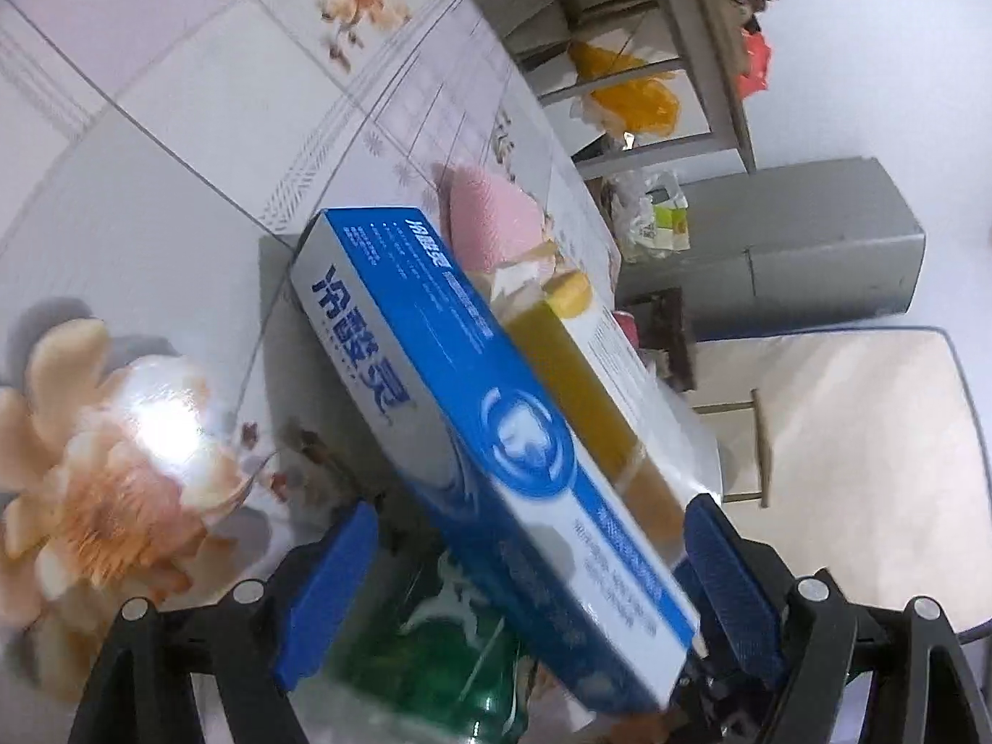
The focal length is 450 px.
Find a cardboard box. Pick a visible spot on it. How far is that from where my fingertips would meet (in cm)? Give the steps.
Where the fingertips would meet: at (531, 503), depth ≈ 13.1 cm
Cardboard box: at (455, 407), depth ≈ 12.6 cm
Ahead = object depth - fingertip depth = 12.6 - 13.1 = -0.5 cm
Right of the fingertips ≈ -2.2 cm
Down from the fingertips ≈ -2.9 cm
Distance = √(ahead² + right² + down²) = √((-0.5)² + (-2.2)² + (-2.9)²) = 3.7 cm
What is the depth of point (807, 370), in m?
1.762
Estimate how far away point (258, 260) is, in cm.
13.6
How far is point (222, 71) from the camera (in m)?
0.111
